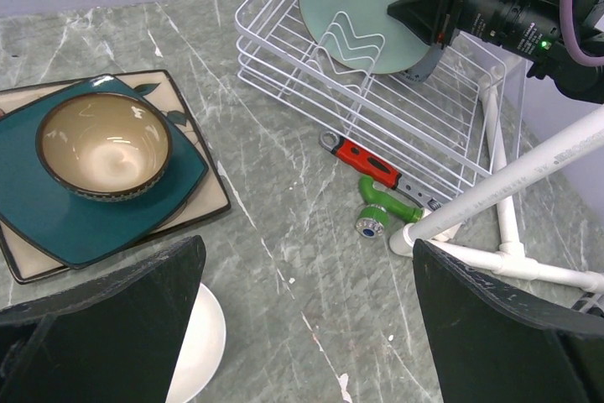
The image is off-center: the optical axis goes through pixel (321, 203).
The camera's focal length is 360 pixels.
Q1. If the gripper had to move its fingertip point to the green fitting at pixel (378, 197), what x, y, z displacement in centimetres along the camera axes (x right, y down, z forward) would that be?
A1. (8.4, -2.6, 35.2)

